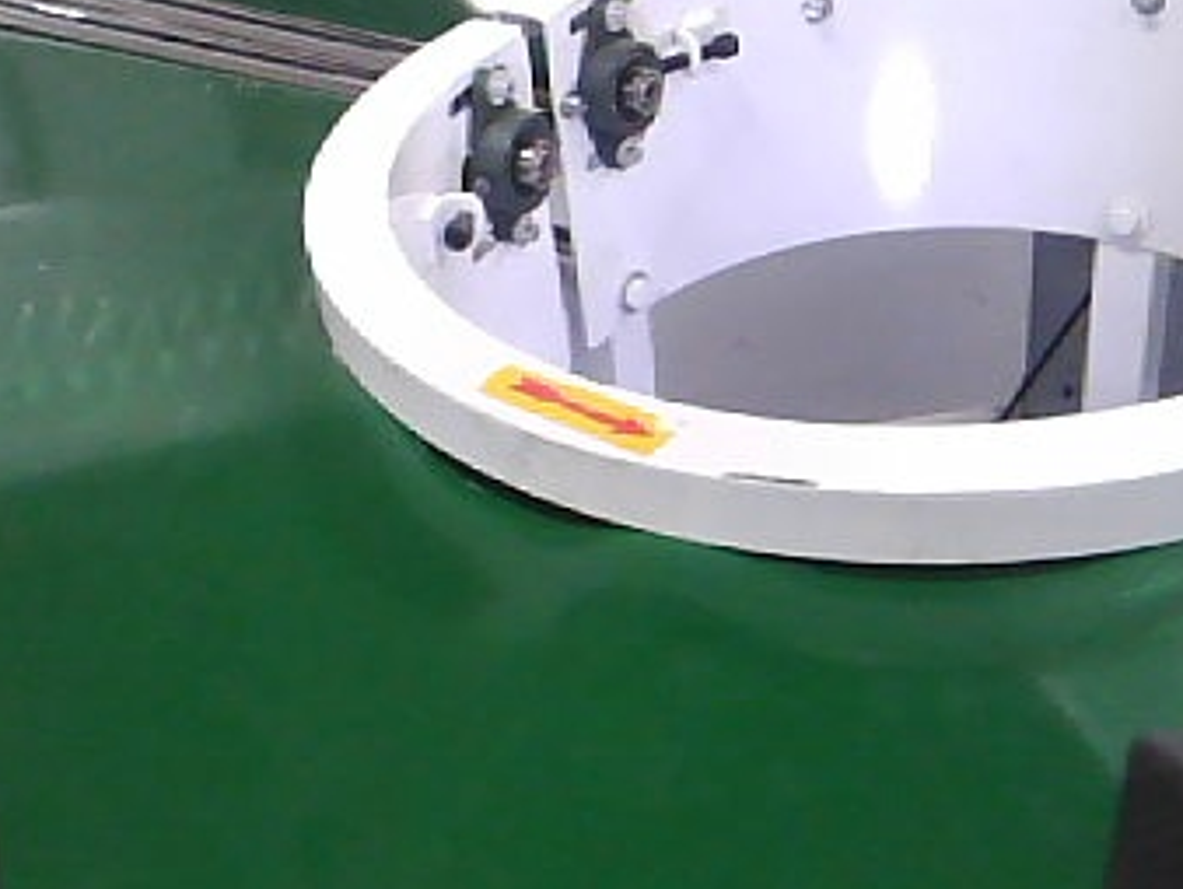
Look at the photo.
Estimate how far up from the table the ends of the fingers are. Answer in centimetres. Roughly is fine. about 30 centimeters
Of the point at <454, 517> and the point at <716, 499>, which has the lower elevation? the point at <454, 517>
